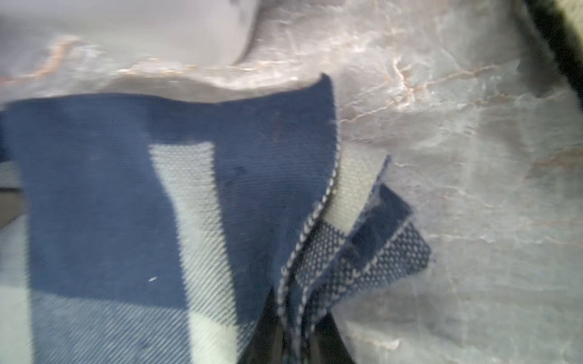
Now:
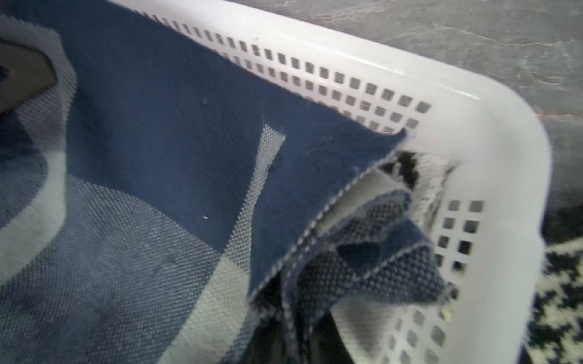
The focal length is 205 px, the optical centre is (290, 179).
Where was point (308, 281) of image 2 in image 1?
moved
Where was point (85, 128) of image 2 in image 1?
out of view
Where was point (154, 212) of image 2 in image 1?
moved
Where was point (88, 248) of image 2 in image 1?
out of view
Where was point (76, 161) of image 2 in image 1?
out of view
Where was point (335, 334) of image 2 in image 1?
on the gripper
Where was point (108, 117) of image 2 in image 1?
out of view
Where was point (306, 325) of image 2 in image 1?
on the gripper
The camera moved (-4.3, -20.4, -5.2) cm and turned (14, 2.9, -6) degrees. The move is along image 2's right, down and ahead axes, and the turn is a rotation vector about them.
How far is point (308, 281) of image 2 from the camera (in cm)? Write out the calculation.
In image 1: it moved, so can't triangulate
Estimated depth ≈ 7.3 cm
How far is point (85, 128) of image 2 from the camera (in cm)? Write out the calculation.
In image 1: out of view, so can't triangulate
Estimated depth ≈ 12.3 cm
